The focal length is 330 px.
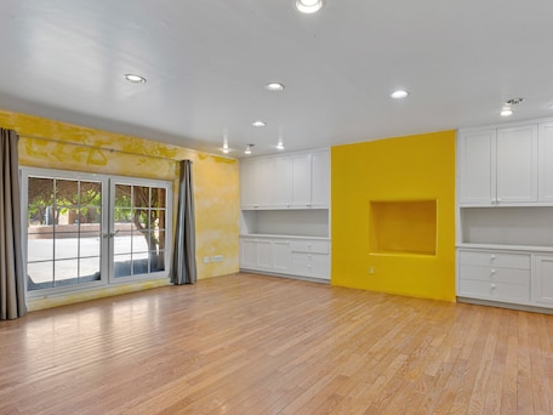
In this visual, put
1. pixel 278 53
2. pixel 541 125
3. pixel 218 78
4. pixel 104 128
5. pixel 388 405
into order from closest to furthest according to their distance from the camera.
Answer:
1. pixel 388 405
2. pixel 278 53
3. pixel 218 78
4. pixel 541 125
5. pixel 104 128

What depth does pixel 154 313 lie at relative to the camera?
4292 mm

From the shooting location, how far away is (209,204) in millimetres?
6695

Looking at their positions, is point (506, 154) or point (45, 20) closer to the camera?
point (45, 20)

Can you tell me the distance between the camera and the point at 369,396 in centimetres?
217

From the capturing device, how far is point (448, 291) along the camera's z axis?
4527 mm

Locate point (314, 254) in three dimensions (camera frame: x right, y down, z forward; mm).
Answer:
(729, 877, 6073)

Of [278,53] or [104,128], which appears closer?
[278,53]

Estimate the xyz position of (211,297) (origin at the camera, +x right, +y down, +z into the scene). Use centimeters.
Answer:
(-96, 137, 504)

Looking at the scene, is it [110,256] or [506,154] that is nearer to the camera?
[506,154]

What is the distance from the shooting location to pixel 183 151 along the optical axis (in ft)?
20.5

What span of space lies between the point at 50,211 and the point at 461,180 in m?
5.67

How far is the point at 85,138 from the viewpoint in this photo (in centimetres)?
500

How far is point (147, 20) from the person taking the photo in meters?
2.19

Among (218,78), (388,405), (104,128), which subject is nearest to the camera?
(388,405)

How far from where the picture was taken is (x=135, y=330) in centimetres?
365

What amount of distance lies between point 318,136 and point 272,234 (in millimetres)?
2635

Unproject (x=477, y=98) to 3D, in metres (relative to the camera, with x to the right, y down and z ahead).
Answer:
(2.12, -1.14, 3.34)

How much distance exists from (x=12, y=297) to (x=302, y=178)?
451 centimetres

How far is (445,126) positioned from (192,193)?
436 cm

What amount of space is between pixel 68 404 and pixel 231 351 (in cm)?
121

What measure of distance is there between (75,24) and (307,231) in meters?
5.19

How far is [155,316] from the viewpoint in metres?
4.19
